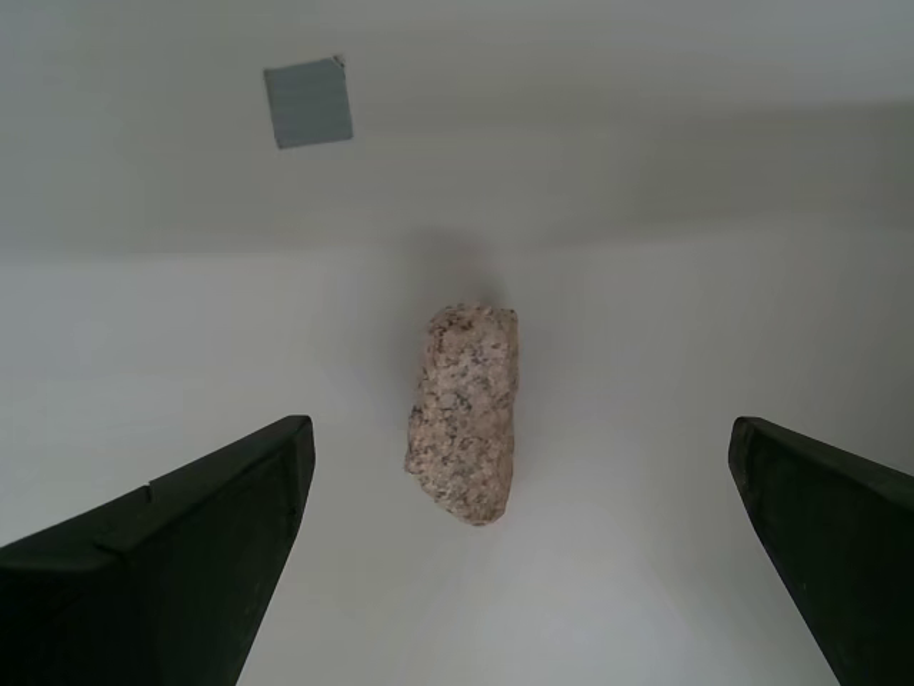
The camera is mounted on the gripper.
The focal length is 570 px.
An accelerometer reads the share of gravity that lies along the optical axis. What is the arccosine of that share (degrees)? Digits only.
8

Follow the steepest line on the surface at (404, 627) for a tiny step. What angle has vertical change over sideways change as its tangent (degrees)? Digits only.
0

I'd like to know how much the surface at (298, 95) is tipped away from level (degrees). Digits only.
0

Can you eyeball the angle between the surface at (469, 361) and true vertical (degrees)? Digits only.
63

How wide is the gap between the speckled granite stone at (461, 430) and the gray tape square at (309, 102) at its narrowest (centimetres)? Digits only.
5.9

